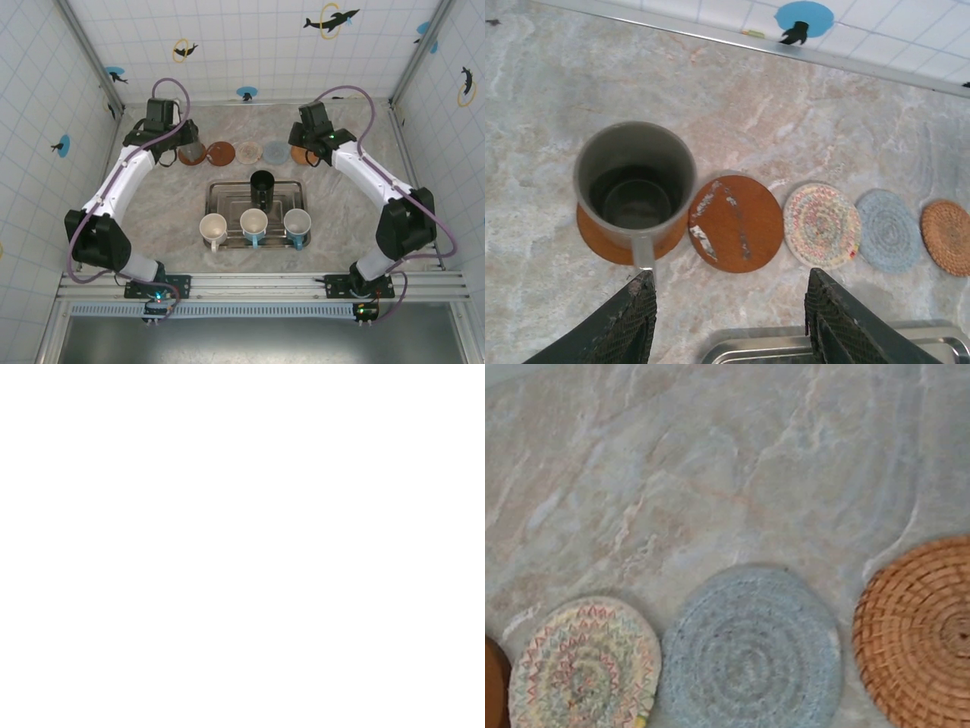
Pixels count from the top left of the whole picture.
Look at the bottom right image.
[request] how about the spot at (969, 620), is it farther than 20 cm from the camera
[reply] Yes
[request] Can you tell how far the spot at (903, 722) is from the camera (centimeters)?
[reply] Depth: 24.4 cm.
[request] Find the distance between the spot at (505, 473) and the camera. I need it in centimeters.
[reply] It's 40.3 cm away.
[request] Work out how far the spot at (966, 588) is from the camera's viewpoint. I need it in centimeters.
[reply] Looks like 25.8 cm.
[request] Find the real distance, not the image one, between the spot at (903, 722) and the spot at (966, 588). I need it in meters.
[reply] 0.072 m or so.
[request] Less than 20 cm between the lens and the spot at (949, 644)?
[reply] No
